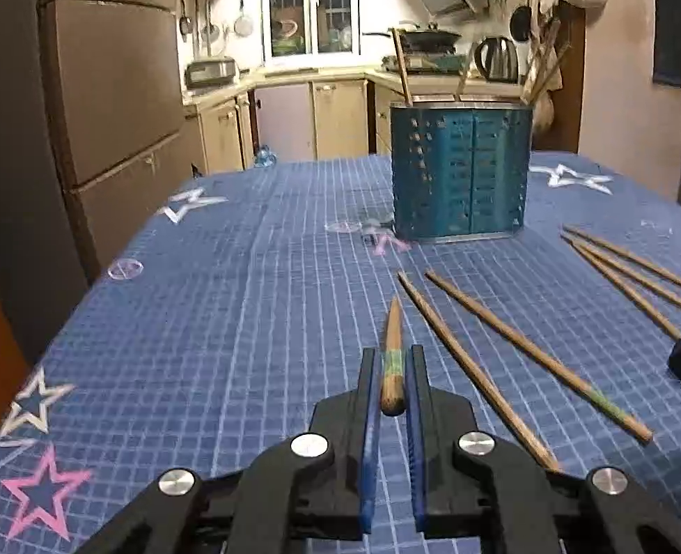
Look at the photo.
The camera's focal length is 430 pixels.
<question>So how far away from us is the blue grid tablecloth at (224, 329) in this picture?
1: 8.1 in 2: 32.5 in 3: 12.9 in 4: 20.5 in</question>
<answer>3: 12.9 in</answer>
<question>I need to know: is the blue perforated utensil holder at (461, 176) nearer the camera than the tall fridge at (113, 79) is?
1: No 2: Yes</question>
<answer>2: Yes</answer>
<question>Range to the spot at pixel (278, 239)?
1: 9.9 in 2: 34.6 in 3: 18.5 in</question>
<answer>3: 18.5 in</answer>
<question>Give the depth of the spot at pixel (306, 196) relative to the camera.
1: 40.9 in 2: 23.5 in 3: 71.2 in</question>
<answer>2: 23.5 in</answer>
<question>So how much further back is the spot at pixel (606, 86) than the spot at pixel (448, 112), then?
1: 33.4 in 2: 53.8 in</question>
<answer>1: 33.4 in</answer>
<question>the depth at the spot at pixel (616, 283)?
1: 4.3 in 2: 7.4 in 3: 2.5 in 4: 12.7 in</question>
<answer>4: 12.7 in</answer>
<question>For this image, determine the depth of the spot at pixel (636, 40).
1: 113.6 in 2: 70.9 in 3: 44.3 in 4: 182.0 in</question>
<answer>3: 44.3 in</answer>
